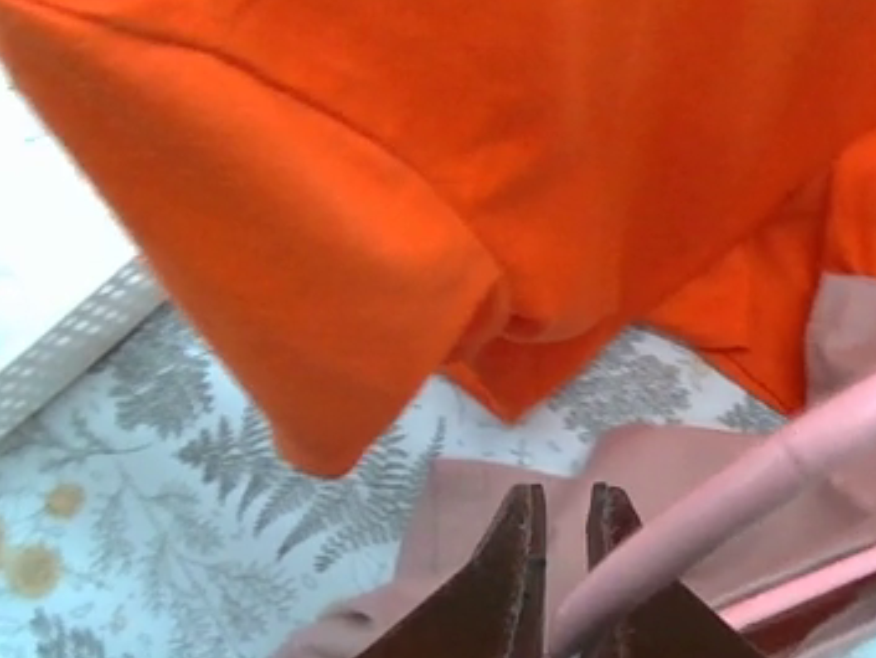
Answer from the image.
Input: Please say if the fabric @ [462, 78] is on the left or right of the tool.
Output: Left, judging by the image.
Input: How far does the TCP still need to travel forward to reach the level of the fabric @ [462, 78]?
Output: 102 millimetres forward.
